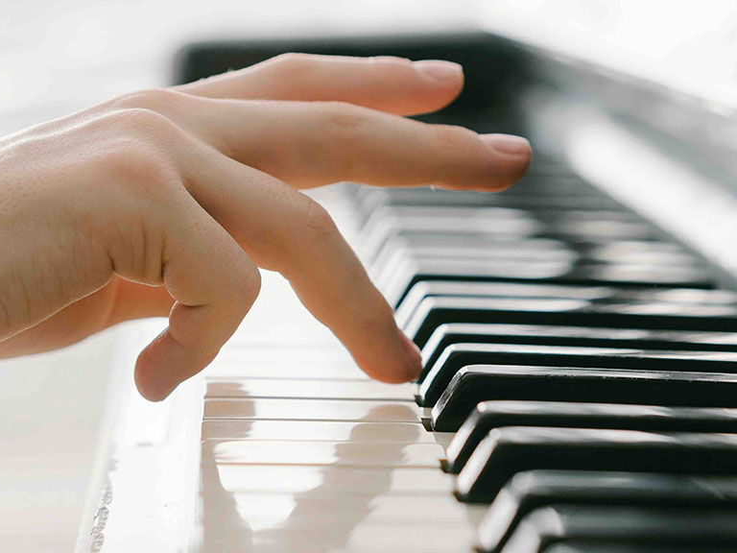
Estimate the distance between the camera and the white piano key near (340,509).
Answer: 11.6 inches
depth from camera for the black piano key near (559,272)
Answer: 15.5 inches
Find which of pixel (576,277) and pixel (248,201) lies farther from the camera.
Answer: pixel (576,277)
Find the distance between pixel (145,192) and the camera.
Answer: 12.1 inches
Range to pixel (283,457)?
Answer: 12.4 inches
Measure the straight-line distance from the black piano key near (559,272) to the white piano key near (340,509).
Answer: 5.0 inches
How far is pixel (576,277) located from pixel (283,457)?
Answer: 4.5 inches
